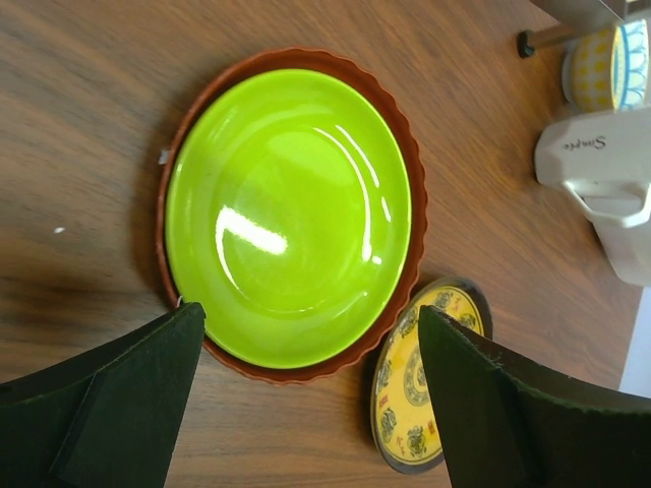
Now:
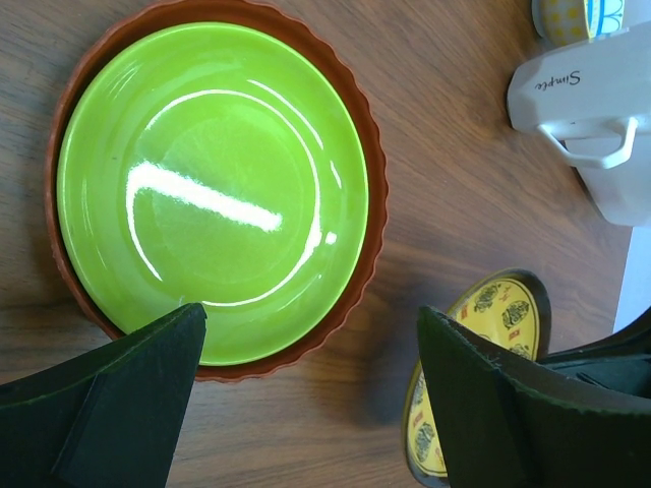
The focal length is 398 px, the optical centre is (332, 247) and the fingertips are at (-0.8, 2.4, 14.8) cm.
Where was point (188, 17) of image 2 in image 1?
[284, 64]
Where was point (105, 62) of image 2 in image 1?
[216, 96]
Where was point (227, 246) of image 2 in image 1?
[286, 260]
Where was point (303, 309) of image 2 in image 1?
[349, 324]
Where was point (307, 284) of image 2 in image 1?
[352, 300]
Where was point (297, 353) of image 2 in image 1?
[335, 366]
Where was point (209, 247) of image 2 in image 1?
[271, 259]
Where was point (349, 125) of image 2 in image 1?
[401, 165]
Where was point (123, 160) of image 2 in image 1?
[218, 176]
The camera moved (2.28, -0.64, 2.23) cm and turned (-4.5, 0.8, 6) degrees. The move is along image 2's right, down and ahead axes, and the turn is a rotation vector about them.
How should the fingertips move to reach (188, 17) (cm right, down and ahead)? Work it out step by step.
Match in image 1: (284, 64)
Lens distortion: small
Corrected for the turn = (284, 64) rotated by (4.5, -0.8, -6) degrees = (255, 31)
Parallax in x = 255 − 188 = 67 px
Pixels from centre = 255 − 332 = -77 px
Depth = (focal length × move right − pixels from centre × move ahead) / parallax = (398 × 2.28 − (-77) × 2.23) / 67 = (907.44 − (-171.71)) / 67 = 1079.15 / 67 = 16.1 cm
Right of the camera = (x − centre x) × depth / focal length = (188 − 332) × 16.1 / 398 = -5.8 cm
Down from the camera = (y − centre y) × depth / focal length = (17 − 247) × 16.1 / 398 = -9.3 cm
From the fingertips = (right, down, depth) − fingertips = (-5.8, -9.3, 16.1) − (-0.8, 2.4, 14.8) = (-5.0, -11.7, 1.3) cm
Would closing now pinch that exact spot? no
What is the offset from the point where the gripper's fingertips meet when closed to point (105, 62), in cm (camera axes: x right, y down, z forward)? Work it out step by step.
Match in image 1: (216, 96)
Lens distortion: small
Corrected for the turn = (216, 96) rotated by (4.5, -0.8, -6) degrees = (189, 72)
Parallax in x = 189 − 105 = 84 px
Pixels from centre = 189 − 332 = -143 px
Depth = (focal length × move right − pixels from centre × move ahead) / parallax = (398 × 2.28 − (-143) × 2.23) / 84 = (907.44 − (-318.89)) / 84 = 1226.33 / 84 = 14.6 cm
Right of the camera ≈ -8.5 cm
Down from the camera ≈ -6.9 cm
From the fingertips = (right, down, depth) − fingertips = (-8.5, -6.9, 14.6) − (-0.8, 2.4, 14.8) = (-7.7, -9.3, -0.2) cm
Would closing now pinch that exact spot? no
